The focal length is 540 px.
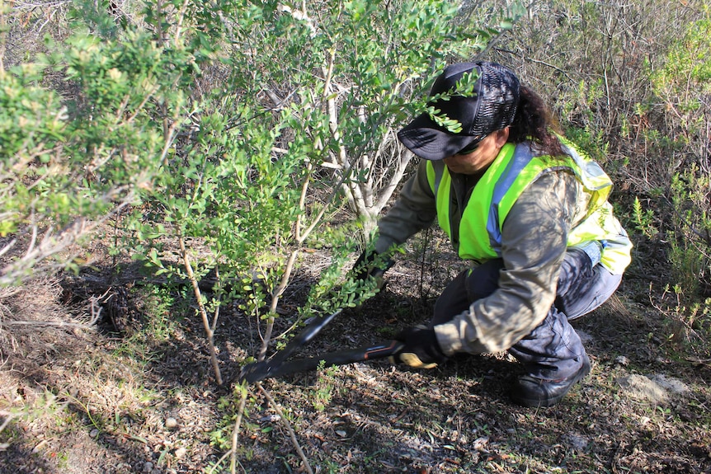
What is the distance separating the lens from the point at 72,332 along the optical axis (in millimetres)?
2639

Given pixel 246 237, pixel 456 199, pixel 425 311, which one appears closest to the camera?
pixel 246 237

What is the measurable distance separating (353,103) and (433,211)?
3.41 feet

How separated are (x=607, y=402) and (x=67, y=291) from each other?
2.82 meters

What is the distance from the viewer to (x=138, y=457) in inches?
86.7

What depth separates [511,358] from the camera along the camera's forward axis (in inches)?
114

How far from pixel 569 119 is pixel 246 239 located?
3496mm

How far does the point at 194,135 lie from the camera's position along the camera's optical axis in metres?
3.41

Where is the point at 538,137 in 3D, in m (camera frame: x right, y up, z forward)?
(0.79, 0.43, 2.33)

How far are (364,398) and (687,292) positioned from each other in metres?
1.93

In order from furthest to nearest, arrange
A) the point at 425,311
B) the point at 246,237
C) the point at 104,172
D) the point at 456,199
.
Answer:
the point at 425,311 → the point at 456,199 → the point at 246,237 → the point at 104,172

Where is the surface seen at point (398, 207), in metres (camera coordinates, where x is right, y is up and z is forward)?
(0.24, 0.16, 2.91)

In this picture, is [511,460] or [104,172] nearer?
[104,172]

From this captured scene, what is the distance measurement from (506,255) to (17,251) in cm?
232

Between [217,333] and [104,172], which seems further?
[217,333]

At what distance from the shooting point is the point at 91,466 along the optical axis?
2143 mm

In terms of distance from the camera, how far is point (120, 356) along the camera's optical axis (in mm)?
2658

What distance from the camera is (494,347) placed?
223 centimetres

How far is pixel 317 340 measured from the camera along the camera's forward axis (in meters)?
2.99

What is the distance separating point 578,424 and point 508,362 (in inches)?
19.4

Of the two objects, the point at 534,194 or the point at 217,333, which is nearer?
the point at 534,194

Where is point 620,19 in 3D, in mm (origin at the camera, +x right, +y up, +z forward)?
(2243, 1841, 4527)

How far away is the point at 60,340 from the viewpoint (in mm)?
2537
